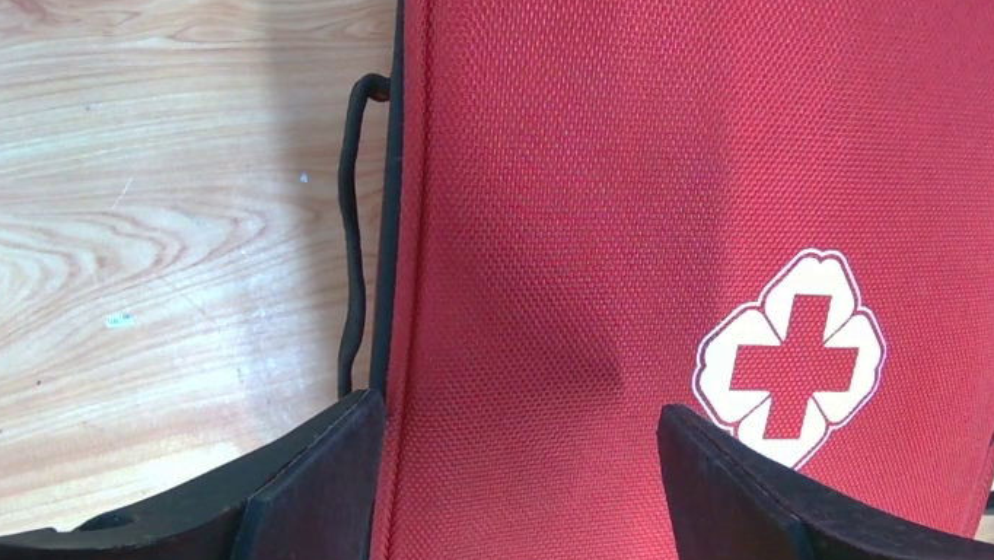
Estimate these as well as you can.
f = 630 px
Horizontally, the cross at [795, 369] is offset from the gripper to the right.
